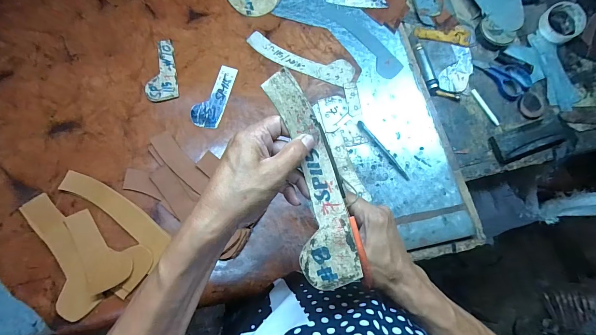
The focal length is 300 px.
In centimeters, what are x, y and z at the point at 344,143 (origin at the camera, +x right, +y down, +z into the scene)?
(8.3, -4.3, 53.3)

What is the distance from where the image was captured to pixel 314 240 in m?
0.286

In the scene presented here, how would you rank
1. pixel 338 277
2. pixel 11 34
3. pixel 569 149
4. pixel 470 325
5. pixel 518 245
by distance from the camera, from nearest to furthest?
pixel 338 277 < pixel 470 325 < pixel 11 34 < pixel 569 149 < pixel 518 245

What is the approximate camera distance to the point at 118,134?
0.501 metres

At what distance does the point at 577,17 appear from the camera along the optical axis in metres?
0.668

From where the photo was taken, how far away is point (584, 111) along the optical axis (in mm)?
645

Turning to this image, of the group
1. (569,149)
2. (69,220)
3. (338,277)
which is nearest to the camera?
(338,277)

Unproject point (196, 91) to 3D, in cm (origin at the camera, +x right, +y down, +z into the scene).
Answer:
(-18.0, -13.4, 53.2)

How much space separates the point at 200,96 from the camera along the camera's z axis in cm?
52.9

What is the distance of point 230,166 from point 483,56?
2.086ft

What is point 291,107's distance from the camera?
0.291 meters

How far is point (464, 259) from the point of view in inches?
55.05

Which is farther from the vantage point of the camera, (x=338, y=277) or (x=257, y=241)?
(x=257, y=241)

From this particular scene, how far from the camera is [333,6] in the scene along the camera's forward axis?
613 millimetres

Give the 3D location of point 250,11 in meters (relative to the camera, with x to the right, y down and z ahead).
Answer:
(-0.092, -0.304, 0.588)

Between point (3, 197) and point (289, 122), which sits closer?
point (289, 122)

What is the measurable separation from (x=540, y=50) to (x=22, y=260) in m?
1.060

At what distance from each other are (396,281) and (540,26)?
72.6 cm

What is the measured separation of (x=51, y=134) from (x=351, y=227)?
507 mm

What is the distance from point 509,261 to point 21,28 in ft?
5.844

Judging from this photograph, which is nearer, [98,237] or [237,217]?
[237,217]

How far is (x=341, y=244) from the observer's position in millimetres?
284

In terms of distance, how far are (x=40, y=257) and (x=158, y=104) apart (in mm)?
286
